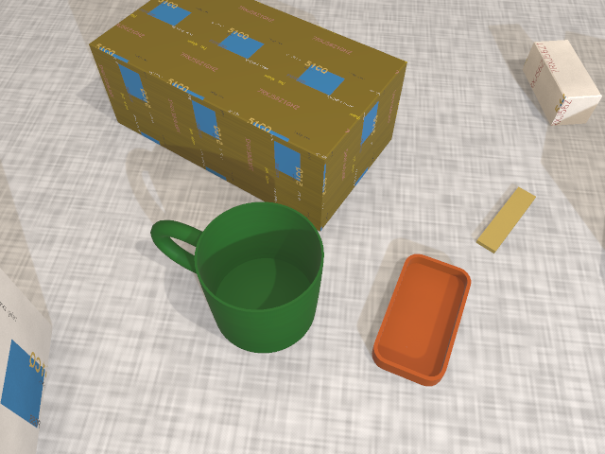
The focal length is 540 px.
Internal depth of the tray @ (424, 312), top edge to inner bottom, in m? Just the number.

0.008

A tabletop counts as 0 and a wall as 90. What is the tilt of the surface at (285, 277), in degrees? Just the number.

0

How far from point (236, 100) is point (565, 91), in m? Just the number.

0.260

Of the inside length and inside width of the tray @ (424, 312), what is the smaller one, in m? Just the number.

0.039

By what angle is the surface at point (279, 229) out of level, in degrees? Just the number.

88

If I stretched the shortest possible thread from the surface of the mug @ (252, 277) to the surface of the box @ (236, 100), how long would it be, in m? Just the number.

0.032

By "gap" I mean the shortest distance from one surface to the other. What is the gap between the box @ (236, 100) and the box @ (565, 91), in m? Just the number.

0.132

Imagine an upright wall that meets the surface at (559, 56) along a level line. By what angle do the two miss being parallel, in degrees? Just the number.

90

